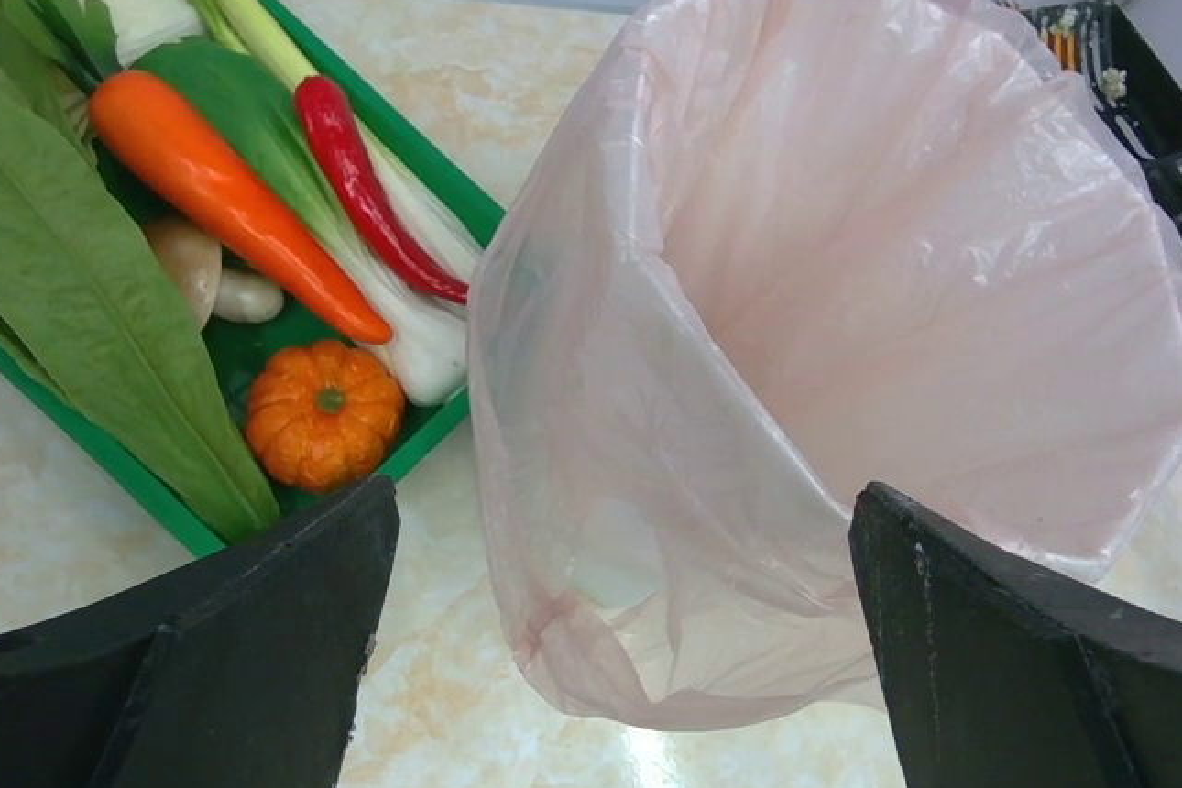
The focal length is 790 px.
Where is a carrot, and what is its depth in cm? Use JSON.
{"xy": [164, 142], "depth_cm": 36.9}
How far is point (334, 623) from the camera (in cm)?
11.9
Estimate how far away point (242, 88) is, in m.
0.409
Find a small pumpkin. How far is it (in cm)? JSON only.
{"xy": [325, 400], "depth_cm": 39.6}
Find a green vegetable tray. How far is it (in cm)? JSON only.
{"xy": [239, 343], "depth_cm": 44.3}
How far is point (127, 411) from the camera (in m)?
0.347
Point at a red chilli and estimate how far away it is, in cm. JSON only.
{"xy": [336, 142], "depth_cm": 41.5}
